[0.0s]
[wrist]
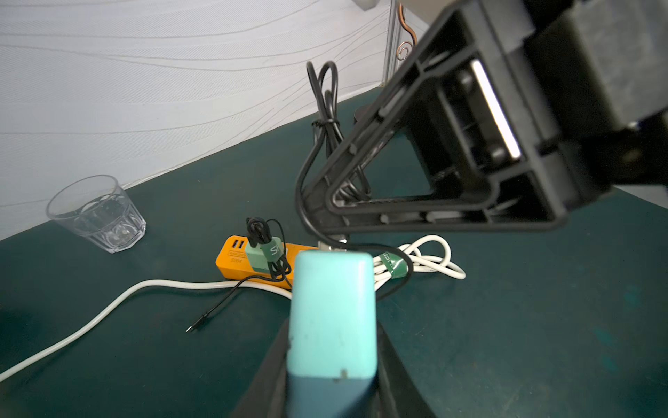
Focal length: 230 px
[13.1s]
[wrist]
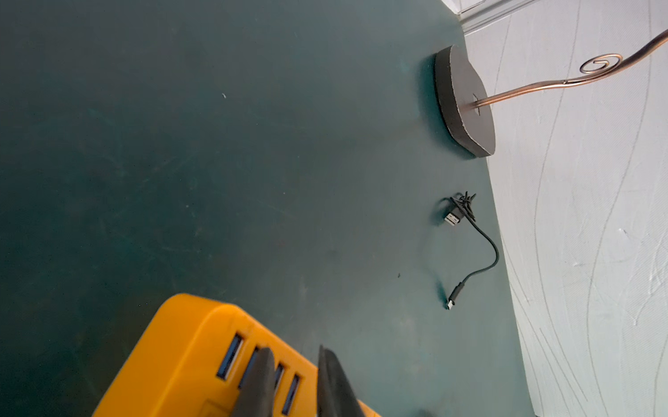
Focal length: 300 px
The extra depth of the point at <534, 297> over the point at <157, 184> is five hundred eight millimetres.
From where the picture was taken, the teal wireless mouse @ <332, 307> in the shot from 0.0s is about seventy-four millimetres away.
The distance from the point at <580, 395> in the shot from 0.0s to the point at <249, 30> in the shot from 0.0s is six hundred seventy-eight millimetres.
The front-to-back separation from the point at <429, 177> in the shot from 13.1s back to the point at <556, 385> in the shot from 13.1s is three hundred one millimetres.
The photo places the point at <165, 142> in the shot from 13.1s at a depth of one hundred five millimetres.
